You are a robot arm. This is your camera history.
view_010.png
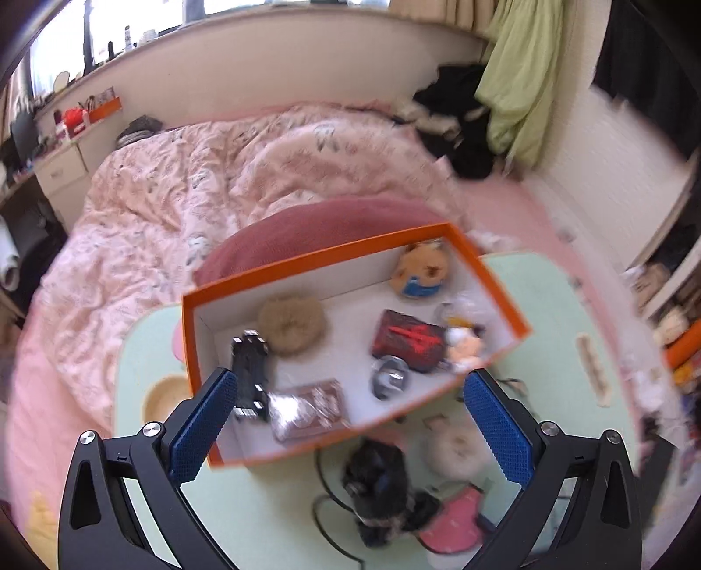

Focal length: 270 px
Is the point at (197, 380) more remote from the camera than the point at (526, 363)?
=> No.
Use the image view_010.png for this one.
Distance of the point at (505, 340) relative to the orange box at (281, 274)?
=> 19.9 cm.
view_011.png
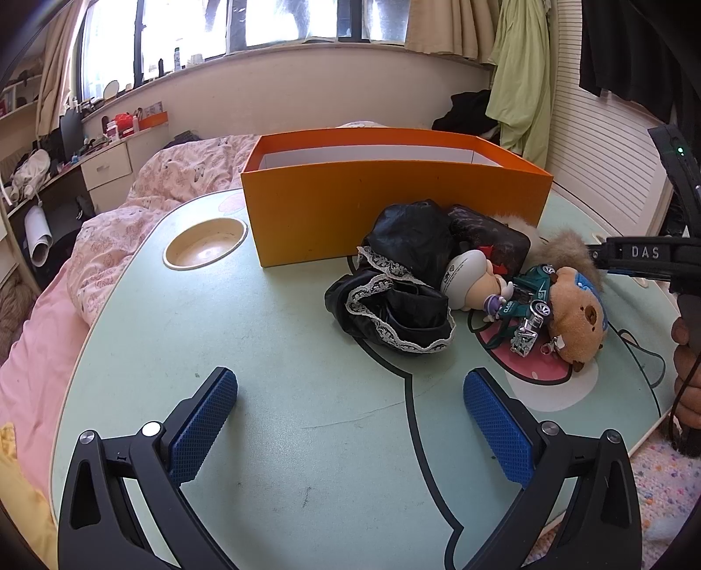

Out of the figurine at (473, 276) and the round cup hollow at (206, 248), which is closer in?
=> The figurine.
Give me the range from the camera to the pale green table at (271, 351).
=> 13.1 cm.
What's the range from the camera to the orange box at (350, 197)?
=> 15.1 cm.
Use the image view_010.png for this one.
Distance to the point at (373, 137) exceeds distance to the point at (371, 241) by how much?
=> 25.7 cm.
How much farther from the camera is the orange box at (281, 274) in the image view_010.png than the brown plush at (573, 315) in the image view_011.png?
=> 10.3 cm.
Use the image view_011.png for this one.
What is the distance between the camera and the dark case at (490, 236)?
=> 14.7 cm.
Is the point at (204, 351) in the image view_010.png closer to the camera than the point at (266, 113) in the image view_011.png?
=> Yes.
